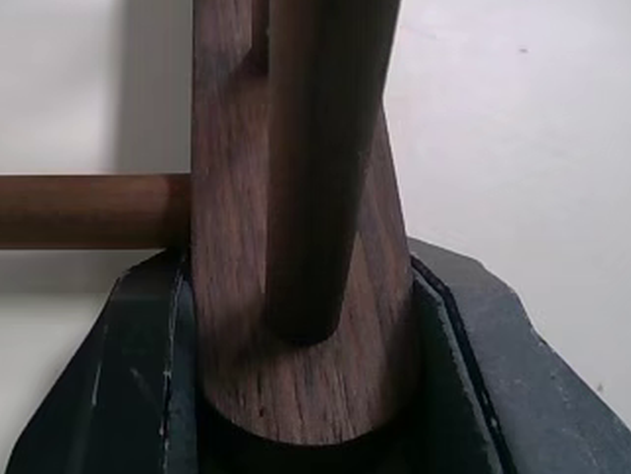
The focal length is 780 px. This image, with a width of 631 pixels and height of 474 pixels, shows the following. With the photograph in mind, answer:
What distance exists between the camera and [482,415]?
0.223 ft

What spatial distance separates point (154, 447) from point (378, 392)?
24 millimetres

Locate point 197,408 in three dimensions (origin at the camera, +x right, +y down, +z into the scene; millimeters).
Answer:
(-12, 18, 80)

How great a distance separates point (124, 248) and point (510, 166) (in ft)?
0.194

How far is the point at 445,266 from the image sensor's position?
87 millimetres

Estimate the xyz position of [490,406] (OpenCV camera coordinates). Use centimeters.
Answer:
(1.4, 1.4, 6.8)

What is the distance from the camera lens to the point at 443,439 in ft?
0.245

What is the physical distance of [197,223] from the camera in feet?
0.291

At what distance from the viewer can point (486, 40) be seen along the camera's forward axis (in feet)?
0.446

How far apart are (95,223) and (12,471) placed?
0.126 ft

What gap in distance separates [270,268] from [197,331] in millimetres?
12

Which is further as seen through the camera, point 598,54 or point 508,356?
point 598,54

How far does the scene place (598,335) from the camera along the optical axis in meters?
0.105

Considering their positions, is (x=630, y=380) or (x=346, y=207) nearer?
(x=346, y=207)

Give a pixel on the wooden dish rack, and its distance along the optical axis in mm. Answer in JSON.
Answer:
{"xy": [303, 120], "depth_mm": 57}

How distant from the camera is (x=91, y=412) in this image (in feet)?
0.216

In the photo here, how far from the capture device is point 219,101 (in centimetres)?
9.9

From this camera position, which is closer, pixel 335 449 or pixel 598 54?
pixel 335 449
